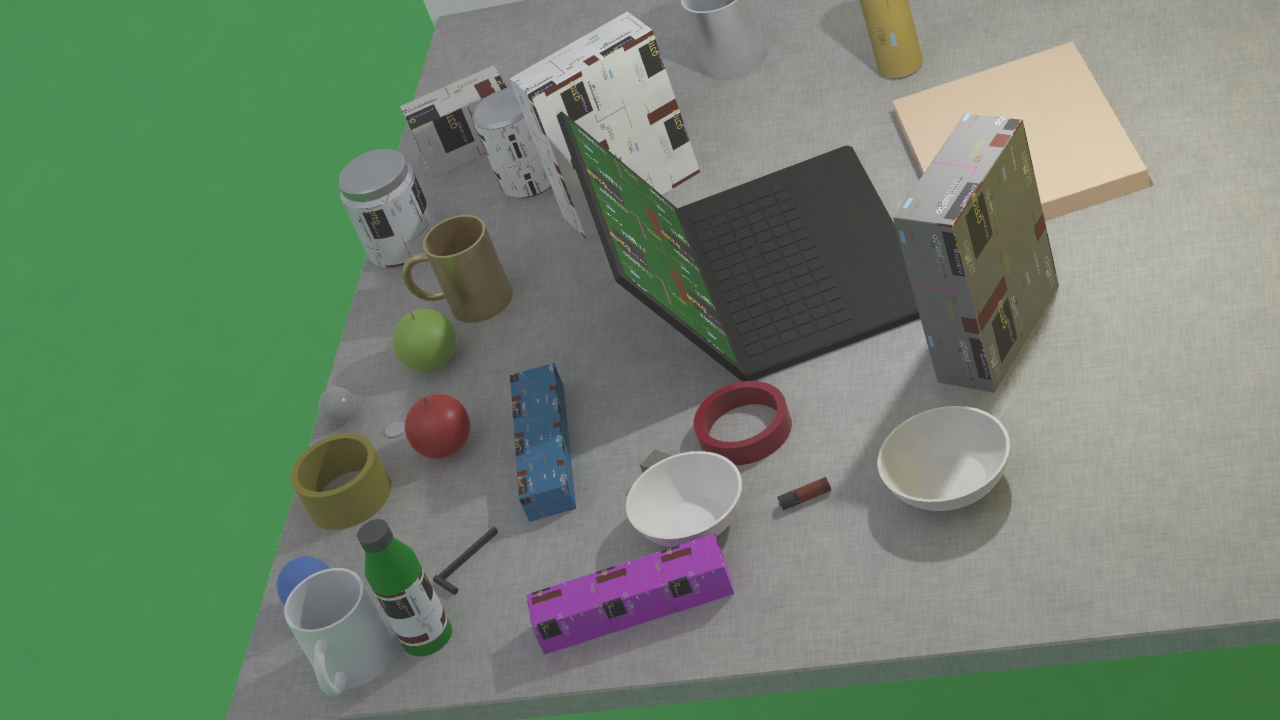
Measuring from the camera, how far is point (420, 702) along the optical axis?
81.65 inches

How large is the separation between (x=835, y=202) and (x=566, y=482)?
46.9 centimetres

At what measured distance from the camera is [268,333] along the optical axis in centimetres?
384.7

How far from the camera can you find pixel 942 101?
2490mm

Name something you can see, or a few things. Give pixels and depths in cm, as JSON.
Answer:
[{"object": "box", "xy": [609, 108], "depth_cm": 245.8}, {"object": "bowl", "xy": [685, 498], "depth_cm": 216.5}]

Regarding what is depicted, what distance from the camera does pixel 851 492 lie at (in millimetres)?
2116

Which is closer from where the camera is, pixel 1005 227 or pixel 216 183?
pixel 1005 227

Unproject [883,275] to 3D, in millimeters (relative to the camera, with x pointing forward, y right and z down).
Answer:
(2317, 250, -87)

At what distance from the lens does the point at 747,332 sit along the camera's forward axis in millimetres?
2312

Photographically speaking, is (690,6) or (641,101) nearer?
(641,101)

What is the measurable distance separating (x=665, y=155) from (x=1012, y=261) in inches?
20.45

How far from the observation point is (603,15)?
9.428ft

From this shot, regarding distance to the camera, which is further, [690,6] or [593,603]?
[690,6]

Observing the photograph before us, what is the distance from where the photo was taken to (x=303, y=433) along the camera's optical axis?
142.43 inches

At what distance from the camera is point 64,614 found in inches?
136.07

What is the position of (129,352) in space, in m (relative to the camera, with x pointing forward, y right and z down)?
(3.923, -0.889, -0.013)

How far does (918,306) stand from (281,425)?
5.730 feet

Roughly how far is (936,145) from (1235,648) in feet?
2.62
